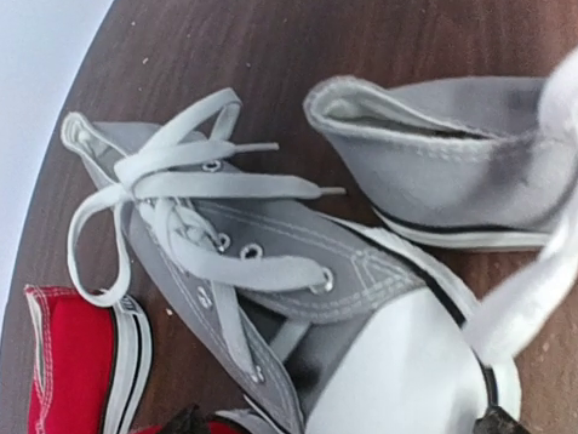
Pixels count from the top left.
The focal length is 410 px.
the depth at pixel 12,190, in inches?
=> approx. 16.0 in
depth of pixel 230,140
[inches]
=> approx. 9.4 in
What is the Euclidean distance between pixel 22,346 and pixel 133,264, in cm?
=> approx. 21.2 cm
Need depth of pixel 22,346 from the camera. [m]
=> approx. 0.340 m
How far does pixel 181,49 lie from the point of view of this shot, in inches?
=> approx. 11.9 in
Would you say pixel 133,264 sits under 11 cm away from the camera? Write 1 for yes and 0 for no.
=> 0
